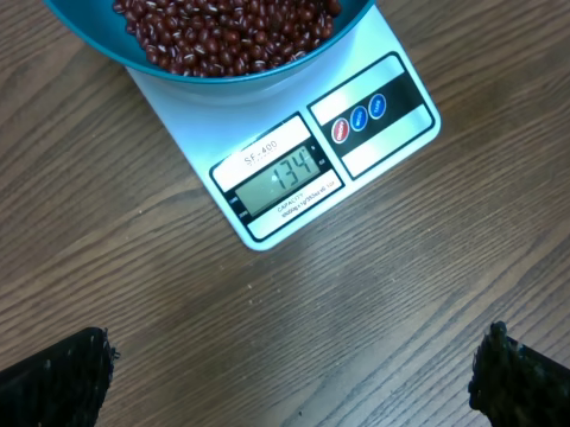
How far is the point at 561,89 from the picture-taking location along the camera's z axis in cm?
26.9

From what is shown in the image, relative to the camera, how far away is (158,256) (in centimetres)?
26.2

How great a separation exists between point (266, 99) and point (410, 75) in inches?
3.72

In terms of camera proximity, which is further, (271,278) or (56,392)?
(271,278)

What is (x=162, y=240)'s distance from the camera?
26.2 cm

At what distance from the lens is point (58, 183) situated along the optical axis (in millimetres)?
261

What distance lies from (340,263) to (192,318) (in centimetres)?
10.6

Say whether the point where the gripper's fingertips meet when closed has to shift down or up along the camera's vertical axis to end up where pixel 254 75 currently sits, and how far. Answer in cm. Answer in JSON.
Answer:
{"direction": "up", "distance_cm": 9.1}

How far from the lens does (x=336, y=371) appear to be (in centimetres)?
26.5

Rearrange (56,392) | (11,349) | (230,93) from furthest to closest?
(11,349) → (230,93) → (56,392)

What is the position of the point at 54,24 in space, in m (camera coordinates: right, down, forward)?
(-0.154, -0.127, 0.262)

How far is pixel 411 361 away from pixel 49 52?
324 millimetres

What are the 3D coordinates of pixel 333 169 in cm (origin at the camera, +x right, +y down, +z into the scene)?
(3.1, -2.9, 24.8)

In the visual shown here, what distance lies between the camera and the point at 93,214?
10.28 inches

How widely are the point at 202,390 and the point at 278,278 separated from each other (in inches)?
3.62

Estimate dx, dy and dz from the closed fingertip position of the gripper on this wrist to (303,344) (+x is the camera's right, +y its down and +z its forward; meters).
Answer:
(0.010, 0.056, 0.169)

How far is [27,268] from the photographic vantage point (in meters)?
0.260

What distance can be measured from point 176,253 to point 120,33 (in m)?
0.135

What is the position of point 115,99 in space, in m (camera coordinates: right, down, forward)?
(-0.113, -0.077, 0.262)

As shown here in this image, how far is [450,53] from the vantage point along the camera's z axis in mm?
267

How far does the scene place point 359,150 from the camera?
248 mm

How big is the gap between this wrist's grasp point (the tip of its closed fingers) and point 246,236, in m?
0.156

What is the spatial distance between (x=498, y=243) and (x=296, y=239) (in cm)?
14.4

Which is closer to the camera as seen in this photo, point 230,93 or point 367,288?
point 230,93

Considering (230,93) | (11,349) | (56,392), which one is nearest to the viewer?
(56,392)

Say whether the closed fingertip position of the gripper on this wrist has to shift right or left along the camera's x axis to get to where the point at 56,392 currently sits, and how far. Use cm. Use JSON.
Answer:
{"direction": "left", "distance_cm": 4.8}

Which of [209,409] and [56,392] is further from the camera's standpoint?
[209,409]
